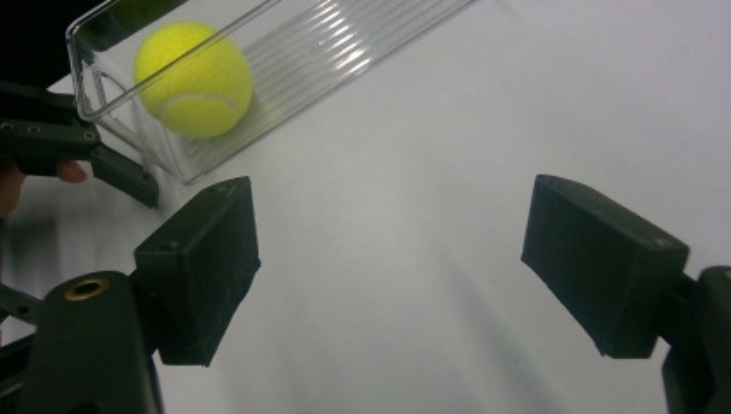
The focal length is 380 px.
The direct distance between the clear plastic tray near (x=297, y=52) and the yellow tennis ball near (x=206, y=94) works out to 8.8 cm.
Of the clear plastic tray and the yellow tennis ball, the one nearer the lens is the yellow tennis ball.
